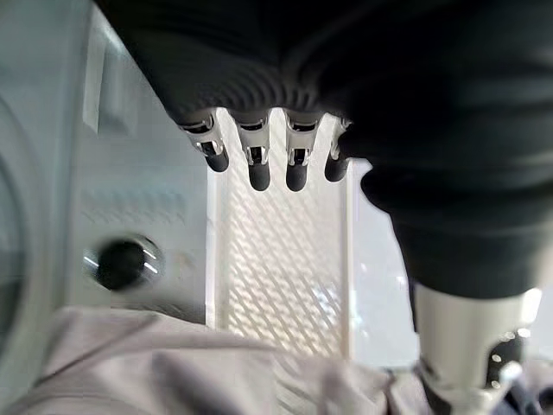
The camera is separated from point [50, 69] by 23.5 cm.
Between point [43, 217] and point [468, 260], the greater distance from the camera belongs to point [43, 217].
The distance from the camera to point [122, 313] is 22.9 cm.
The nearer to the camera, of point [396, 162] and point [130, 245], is point [396, 162].
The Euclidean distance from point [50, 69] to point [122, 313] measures 22.1 cm.
